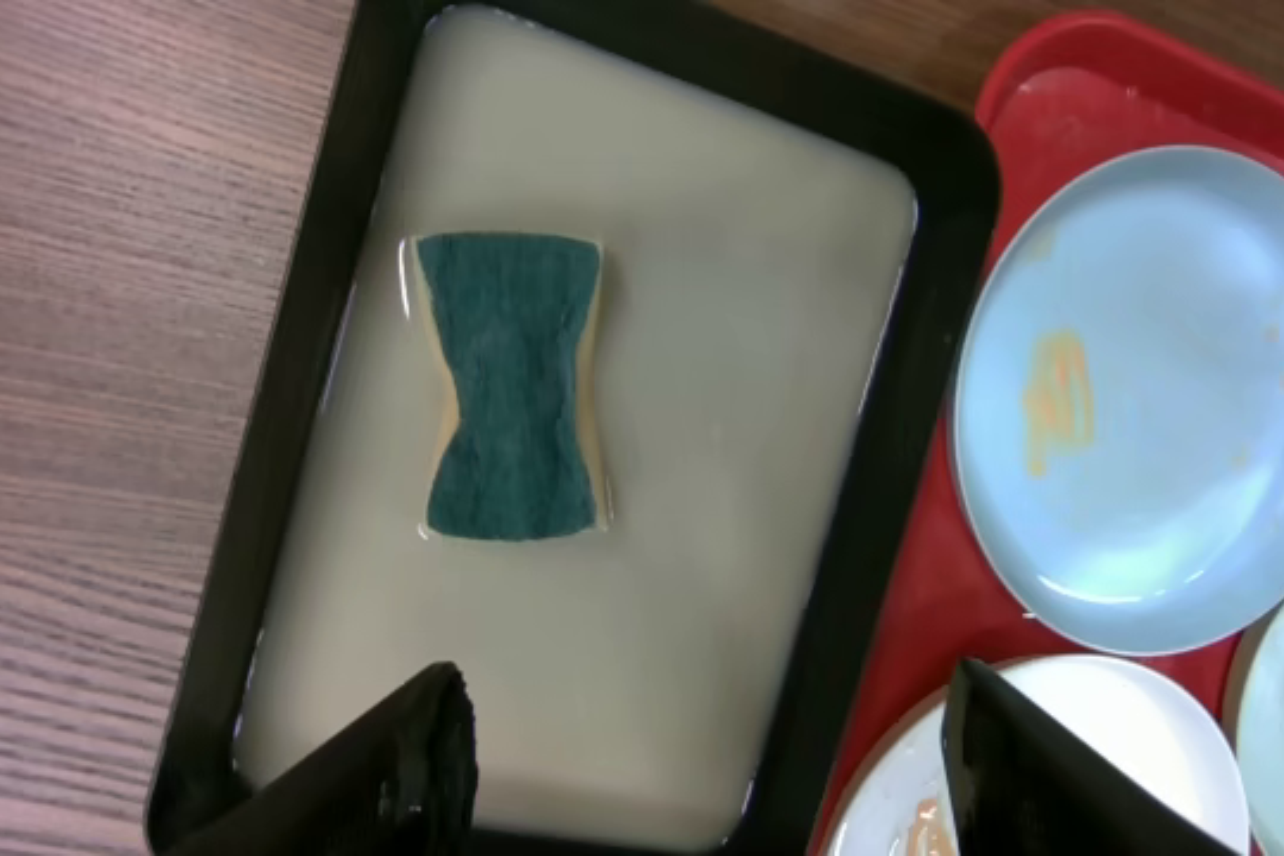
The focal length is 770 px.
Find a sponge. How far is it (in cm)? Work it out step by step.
Position in the image: (512, 388)
Edge pixels: (510, 234), (510, 540)
Size in pixels = 540 - 234 = 306 px
Actual size ≈ 8.6 cm
Distance = focal length · actual size / size in pixels = 770 · 8.6 / 306 = 21.6 cm
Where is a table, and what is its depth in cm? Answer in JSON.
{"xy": [112, 284], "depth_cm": 22.0}
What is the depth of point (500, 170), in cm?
23.6
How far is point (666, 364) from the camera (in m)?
0.254
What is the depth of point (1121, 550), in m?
0.302
